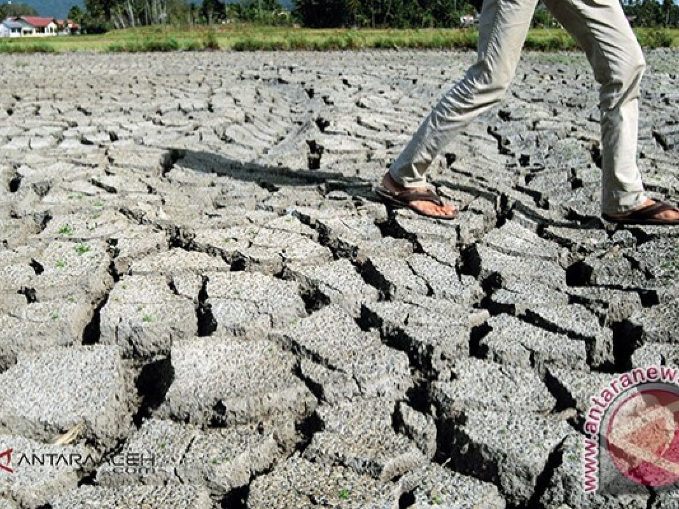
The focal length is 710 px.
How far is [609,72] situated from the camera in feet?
8.23

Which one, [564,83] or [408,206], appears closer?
[408,206]

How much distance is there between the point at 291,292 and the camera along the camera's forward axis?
89.4 inches

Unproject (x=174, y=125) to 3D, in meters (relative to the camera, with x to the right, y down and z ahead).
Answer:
(-1.17, -0.92, 5.04)

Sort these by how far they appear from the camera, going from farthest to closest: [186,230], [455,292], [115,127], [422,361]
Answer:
1. [115,127]
2. [186,230]
3. [455,292]
4. [422,361]

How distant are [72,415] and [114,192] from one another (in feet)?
5.84

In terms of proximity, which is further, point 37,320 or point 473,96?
point 473,96

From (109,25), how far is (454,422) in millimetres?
47927

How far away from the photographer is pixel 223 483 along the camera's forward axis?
4.94ft

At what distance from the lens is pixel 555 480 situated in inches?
57.0

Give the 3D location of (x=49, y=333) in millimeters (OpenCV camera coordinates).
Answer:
(-829, 227, 2040)

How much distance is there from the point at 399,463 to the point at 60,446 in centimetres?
78

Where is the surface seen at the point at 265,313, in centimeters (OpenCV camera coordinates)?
(-22, 18, 212)

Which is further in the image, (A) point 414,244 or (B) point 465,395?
(A) point 414,244

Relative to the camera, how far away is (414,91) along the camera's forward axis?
6765 mm

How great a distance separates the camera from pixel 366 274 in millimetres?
2409

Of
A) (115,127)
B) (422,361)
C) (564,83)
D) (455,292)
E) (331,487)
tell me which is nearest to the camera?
(331,487)

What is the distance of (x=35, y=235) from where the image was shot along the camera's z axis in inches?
109

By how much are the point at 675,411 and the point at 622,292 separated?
2.02 ft

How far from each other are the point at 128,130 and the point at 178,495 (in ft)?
12.4

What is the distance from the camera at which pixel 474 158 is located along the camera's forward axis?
3966 mm

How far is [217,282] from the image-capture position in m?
2.33

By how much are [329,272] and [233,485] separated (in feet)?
3.23
